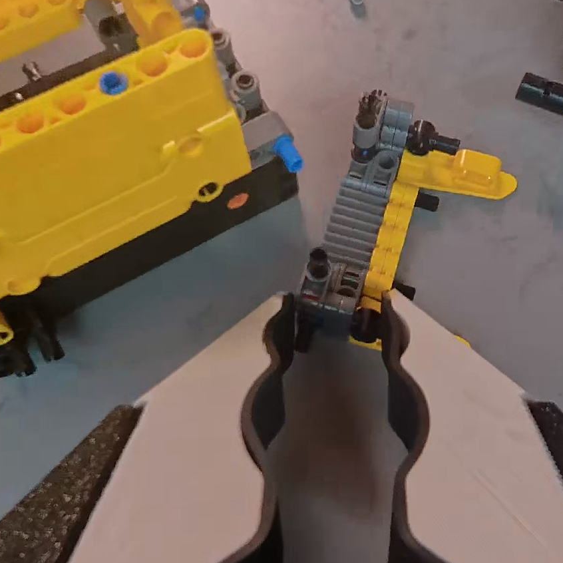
1. Please compute the straight-line distance between pixel <461, 51> and pixel <427, 59>. Give it in centimeters.
1.3 cm.
2. Please compute the straight-line distance between pixel <116, 337> and pixel <164, 149>.
A: 12.9 cm B: 6.7 cm
B
3. Please compute the straight-line distance between pixel <471, 412> and pixel <299, 100>.
A: 7.8 cm B: 13.7 cm C: 42.2 cm D: 24.1 cm
B
4. Estimate depth: pixel <299, 100>.
A: 9.1 cm B: 41.6 cm C: 19.4 cm
C
5. Looking at this photo, what's the depth of pixel <116, 337>?
A: 9.0 cm B: 16.6 cm C: 30.8 cm D: 57.0 cm
B
